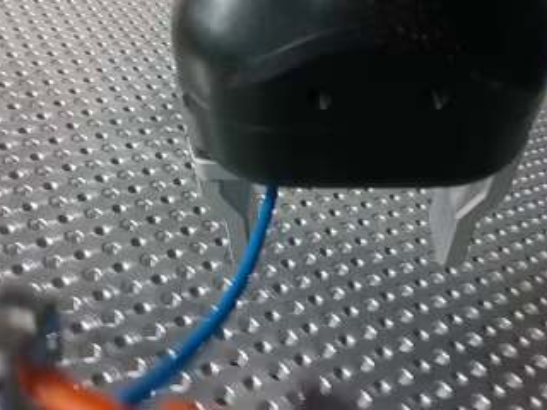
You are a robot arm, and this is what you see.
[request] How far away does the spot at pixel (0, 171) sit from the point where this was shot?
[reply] 30.4 cm.
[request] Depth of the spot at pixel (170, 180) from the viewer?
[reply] 33.1 cm.
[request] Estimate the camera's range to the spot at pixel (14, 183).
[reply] 29.9 cm.
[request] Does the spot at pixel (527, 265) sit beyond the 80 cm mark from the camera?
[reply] No.
